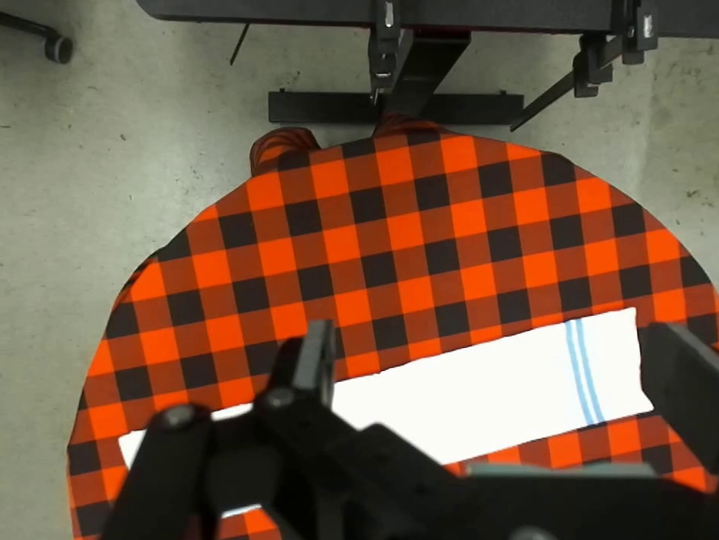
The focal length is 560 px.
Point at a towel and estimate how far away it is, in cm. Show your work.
Position in the image: (494, 385)
Edges: (479, 344), (506, 448)
Apparent size = sqrt((506 - 479)**2 + (448 - 344)**2) = 107 px
Physical size ~ 14.4 cm
Distance = focal length * physical size / apparent size = 560 * 14.4 / 107 = 75.4 cm
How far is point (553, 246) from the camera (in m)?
0.73
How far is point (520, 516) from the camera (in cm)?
7.9
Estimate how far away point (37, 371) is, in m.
1.50
